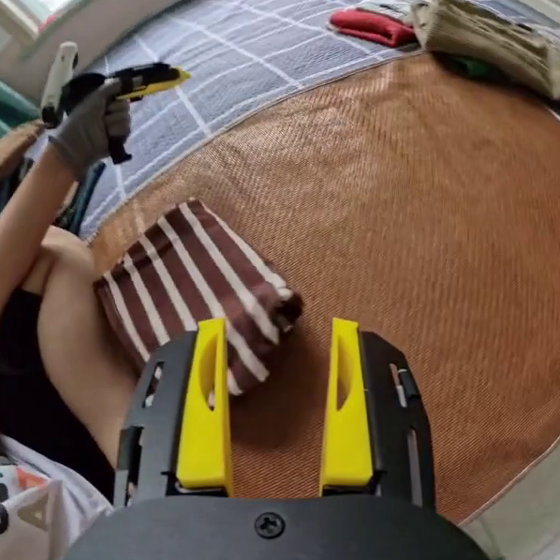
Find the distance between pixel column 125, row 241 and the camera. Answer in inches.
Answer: ~15.6 in
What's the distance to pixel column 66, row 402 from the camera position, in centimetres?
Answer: ~25.3 cm
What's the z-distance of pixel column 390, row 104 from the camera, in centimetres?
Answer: ~36.5 cm
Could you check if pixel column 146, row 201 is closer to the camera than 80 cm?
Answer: yes
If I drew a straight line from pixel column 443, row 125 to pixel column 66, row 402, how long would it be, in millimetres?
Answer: ~662 mm
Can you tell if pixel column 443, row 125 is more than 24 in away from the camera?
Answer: no
